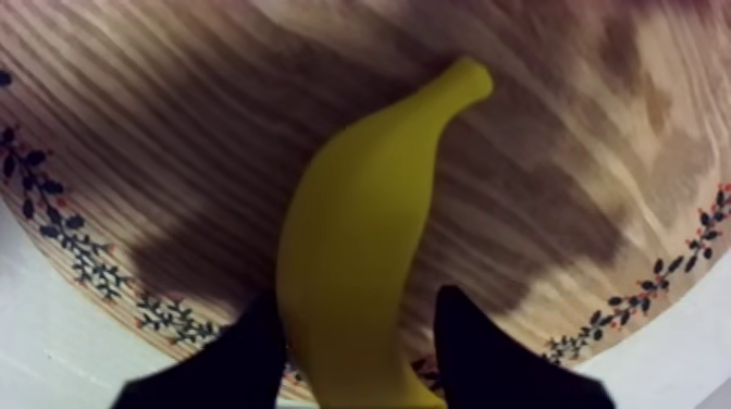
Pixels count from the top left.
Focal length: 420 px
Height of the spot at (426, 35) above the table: 0.0 centimetres
